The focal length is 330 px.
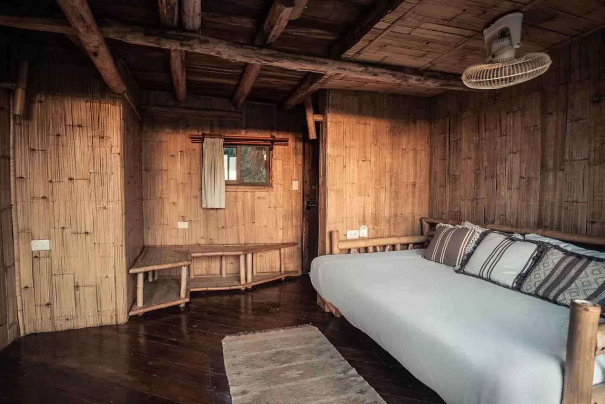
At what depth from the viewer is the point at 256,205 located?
14.9 feet

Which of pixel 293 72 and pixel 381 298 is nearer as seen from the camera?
pixel 381 298

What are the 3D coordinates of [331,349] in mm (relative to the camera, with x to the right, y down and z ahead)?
(229, 1157, 2549)

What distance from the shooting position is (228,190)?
445 cm

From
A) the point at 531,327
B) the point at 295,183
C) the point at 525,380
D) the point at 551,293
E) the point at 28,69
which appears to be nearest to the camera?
the point at 525,380

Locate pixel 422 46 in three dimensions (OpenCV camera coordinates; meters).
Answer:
(0.93, -1.20, 2.51)

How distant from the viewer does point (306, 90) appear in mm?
3430

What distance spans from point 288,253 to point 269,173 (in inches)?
47.5

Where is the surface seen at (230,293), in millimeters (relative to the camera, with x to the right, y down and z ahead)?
(-865, 1109, 3928)

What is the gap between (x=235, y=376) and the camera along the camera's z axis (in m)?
2.20

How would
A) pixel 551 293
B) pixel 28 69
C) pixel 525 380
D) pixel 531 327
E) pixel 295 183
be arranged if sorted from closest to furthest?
pixel 525 380, pixel 531 327, pixel 551 293, pixel 28 69, pixel 295 183

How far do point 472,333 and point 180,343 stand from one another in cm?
219

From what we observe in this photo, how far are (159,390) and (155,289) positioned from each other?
1909 mm

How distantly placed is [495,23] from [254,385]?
2752 mm

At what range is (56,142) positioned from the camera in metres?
2.79

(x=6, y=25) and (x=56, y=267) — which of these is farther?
(x=56, y=267)

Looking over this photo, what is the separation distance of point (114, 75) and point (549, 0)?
2.98 meters

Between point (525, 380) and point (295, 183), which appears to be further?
point (295, 183)

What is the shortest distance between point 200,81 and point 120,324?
2600 mm

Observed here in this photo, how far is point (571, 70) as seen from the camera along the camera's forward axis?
2426 mm

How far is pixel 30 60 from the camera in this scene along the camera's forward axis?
2.70 meters

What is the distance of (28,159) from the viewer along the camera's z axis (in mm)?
2727

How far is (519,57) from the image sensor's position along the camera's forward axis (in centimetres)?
185
